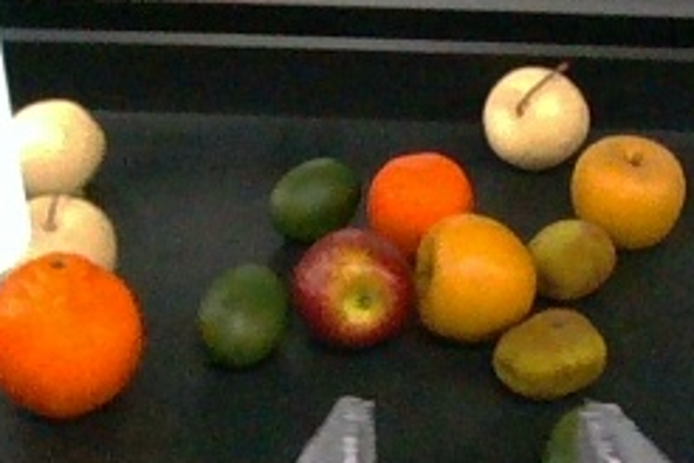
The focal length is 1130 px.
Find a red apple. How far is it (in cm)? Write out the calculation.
Position in the image: (354, 278)
Opposite edges: (291, 289), (413, 289)
Span in pixels = 413 - 291 = 122 px
Actual span ≈ 8.1 cm
Depth = focal length * actual span / span in pixels = 1130 * 8.1 / 122 = 75.0 cm
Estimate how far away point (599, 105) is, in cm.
105.3
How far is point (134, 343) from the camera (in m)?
0.702
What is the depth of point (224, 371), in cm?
74.2
